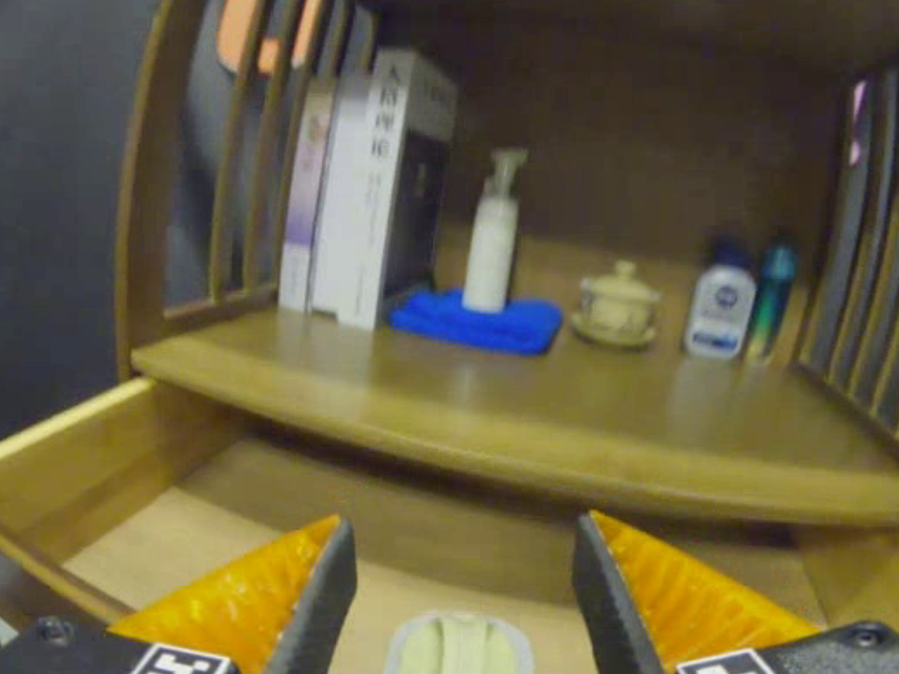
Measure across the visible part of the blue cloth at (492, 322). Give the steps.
Physical size ≈ 14.5 cm
Opposite edges: (393, 312), (556, 330)
Size in pixels = sqrt((556 - 393)^2 + (330 - 312)^2) = 164 px
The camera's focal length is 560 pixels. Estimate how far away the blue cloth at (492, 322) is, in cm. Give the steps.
Distance from the camera = focal length * physical size / size in pixels = 560 * 14.5 / 164 = 49.5 cm
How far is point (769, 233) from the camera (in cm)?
54.1
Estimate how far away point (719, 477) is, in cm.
27.1
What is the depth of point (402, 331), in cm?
48.1
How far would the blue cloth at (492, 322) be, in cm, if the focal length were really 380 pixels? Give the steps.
Distance from the camera = focal length * physical size / size in pixels = 380 * 14.5 / 164 = 33.6 cm
